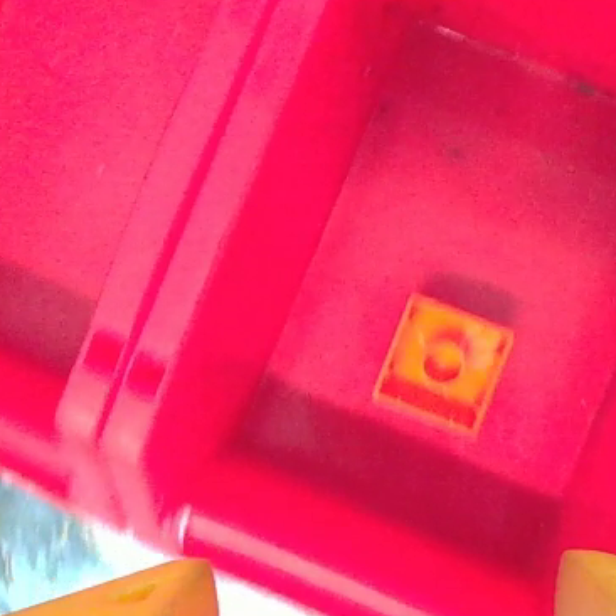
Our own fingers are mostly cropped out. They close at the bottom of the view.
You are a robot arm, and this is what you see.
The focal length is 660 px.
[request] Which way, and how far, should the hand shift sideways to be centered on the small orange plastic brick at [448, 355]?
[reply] right by 1.9cm
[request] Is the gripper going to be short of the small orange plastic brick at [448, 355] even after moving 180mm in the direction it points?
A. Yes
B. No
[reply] B
